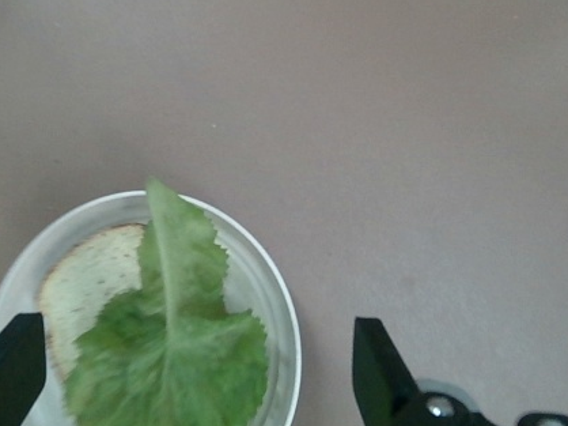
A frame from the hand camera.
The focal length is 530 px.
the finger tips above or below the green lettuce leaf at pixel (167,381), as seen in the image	Above.
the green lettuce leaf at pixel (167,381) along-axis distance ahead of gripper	12.8 centimetres.
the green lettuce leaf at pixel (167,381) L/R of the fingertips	Left.
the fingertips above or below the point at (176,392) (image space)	Above.
